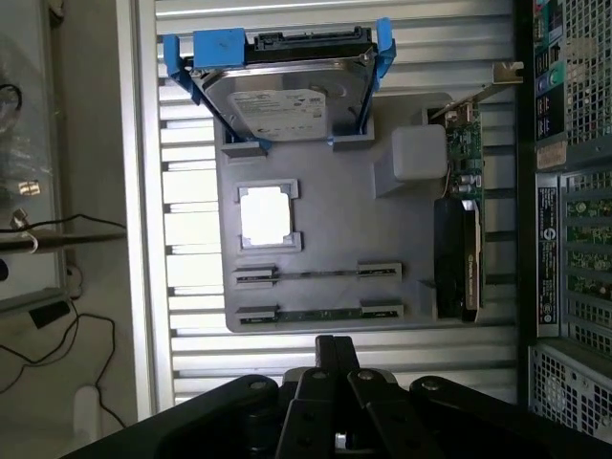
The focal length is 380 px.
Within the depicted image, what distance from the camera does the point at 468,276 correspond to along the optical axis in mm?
266

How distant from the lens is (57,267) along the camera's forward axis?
43.30 inches

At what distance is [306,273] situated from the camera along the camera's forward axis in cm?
34.3

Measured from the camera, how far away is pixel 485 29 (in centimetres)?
33.9

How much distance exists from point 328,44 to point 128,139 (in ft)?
0.792

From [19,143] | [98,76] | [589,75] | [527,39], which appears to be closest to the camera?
[589,75]

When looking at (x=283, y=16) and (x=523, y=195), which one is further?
(x=283, y=16)

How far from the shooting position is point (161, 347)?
1.177 feet

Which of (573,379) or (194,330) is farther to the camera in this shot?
(194,330)

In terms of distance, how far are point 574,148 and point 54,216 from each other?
1.243 metres

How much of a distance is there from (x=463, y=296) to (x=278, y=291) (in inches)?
6.20

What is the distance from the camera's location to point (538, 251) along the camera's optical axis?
32.4cm

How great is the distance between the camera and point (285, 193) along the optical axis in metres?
0.333

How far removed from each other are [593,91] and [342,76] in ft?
0.598

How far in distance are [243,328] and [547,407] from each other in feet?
0.882

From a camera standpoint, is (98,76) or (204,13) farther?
(98,76)

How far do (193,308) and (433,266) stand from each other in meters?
0.223

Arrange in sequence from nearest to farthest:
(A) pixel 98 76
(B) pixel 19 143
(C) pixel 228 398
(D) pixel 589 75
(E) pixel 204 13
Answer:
1. (C) pixel 228 398
2. (D) pixel 589 75
3. (E) pixel 204 13
4. (B) pixel 19 143
5. (A) pixel 98 76

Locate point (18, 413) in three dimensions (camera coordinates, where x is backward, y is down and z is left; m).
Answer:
(-1.272, 0.614, 0.979)

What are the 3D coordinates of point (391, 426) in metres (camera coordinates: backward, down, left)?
(-0.081, 0.042, -0.019)

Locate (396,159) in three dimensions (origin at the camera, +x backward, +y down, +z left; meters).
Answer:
(-0.204, -0.041, -0.049)

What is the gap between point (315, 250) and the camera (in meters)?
0.343

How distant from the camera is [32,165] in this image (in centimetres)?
108.5
